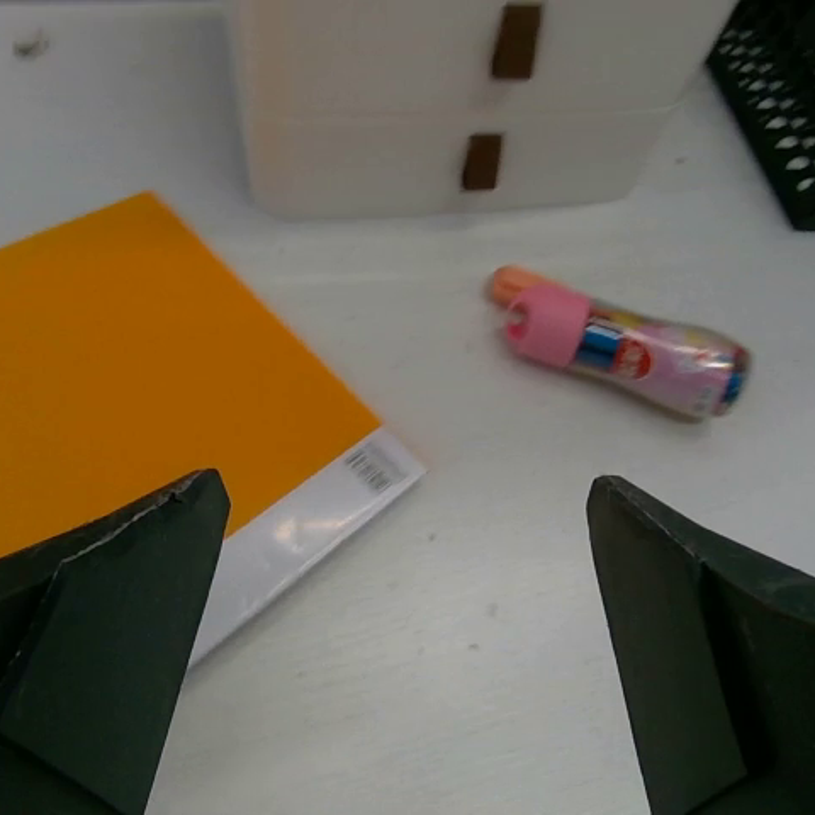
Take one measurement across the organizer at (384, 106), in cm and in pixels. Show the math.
Physical size: about 25.7 cm
Opposite edges: (241, 108), (671, 108)
Apparent size = 671 - 241 = 430 px
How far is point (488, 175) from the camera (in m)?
0.410
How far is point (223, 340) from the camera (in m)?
0.366
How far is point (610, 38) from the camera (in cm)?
35.0
